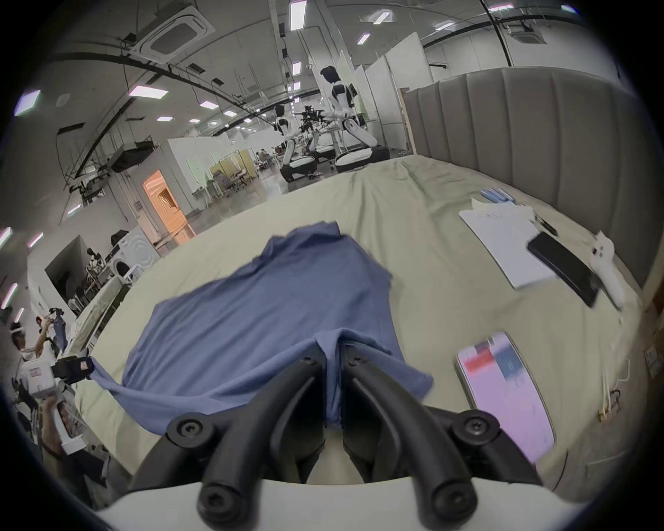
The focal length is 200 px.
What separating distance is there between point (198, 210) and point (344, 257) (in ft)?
26.019

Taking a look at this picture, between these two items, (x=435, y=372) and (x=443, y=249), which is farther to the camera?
(x=443, y=249)

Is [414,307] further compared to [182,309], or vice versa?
[182,309]

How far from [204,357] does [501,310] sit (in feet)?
1.478

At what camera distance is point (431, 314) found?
0.224m

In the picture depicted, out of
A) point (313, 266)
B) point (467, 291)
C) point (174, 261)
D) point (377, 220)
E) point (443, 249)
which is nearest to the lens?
point (467, 291)

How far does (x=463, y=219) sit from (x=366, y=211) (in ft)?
0.797

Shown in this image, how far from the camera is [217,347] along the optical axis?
0.912ft

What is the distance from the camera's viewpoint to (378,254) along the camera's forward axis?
0.347 metres

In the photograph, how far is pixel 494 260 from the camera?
0.241 metres

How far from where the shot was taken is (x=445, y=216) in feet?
1.202

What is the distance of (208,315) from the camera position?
1.181 feet

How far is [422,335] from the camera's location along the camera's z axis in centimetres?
20.7

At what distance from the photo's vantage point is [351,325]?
0.239 m

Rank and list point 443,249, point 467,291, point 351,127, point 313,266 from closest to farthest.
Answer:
point 467,291, point 443,249, point 313,266, point 351,127

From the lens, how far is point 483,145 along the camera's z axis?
0.417 metres

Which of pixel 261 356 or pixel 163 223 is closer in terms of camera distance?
pixel 261 356

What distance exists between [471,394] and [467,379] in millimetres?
17

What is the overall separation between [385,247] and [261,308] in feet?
0.812

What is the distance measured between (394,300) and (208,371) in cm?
30.6

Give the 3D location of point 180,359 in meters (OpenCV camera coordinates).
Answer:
(-0.289, 0.180, 0.276)

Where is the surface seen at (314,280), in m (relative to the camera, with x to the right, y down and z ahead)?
(-0.029, 0.026, 0.333)

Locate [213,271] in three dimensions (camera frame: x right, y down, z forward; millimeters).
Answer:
(-353, 16, 519)
